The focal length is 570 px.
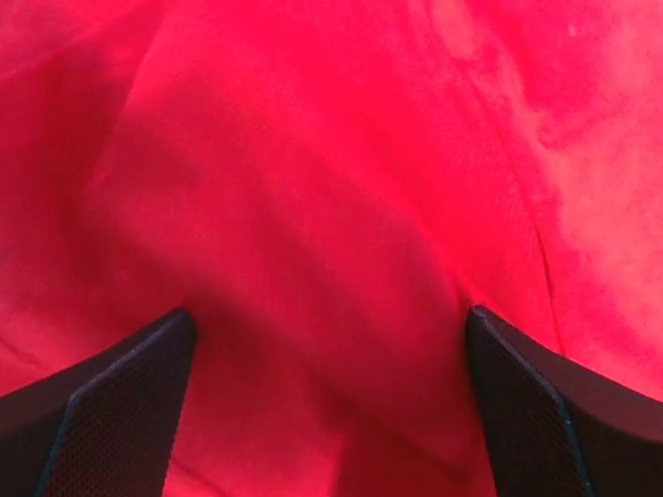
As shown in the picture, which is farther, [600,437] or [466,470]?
[466,470]

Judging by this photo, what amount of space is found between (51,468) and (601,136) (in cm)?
13.7

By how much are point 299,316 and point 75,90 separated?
0.076m

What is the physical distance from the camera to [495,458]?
12.3 centimetres

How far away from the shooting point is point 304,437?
0.151m

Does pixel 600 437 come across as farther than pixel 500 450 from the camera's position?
No

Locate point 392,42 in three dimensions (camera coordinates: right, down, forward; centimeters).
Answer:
(1.4, -4.8, 13.1)

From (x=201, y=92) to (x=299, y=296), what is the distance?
0.172 feet

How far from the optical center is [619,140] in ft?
0.462

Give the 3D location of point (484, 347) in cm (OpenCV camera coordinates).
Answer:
(3.5, 2.3, 12.9)

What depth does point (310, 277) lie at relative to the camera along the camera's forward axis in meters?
0.136

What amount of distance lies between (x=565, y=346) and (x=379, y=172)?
0.068m

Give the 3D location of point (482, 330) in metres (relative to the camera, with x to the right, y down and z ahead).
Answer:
(0.035, 0.019, 0.132)

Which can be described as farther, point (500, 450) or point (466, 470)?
point (466, 470)

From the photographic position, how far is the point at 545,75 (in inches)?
5.38

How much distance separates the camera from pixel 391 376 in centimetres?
14.1

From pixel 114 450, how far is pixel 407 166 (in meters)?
0.086

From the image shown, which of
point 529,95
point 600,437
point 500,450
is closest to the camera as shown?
point 600,437

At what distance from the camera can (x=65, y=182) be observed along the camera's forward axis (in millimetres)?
143

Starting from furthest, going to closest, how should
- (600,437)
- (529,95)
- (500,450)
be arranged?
(529,95)
(500,450)
(600,437)

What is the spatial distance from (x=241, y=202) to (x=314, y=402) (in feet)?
0.183

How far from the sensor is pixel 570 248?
5.65 inches

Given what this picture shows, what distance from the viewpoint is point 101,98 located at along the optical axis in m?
0.136
